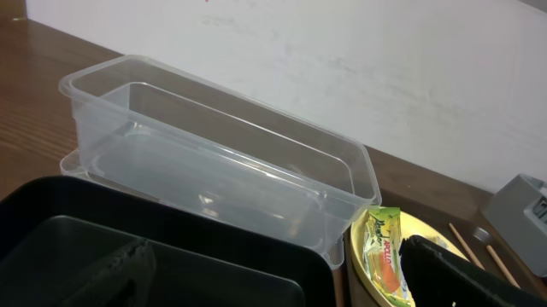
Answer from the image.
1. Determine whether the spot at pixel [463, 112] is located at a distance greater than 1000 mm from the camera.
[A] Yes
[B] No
B
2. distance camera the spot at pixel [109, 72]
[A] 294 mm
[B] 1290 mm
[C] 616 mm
A
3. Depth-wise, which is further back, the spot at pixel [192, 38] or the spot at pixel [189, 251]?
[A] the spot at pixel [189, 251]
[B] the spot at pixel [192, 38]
B
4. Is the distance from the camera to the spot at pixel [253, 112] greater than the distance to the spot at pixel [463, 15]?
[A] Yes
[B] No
B
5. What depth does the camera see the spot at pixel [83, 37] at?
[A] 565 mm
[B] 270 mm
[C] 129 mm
A
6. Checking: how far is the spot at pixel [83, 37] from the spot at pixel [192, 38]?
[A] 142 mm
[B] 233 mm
B
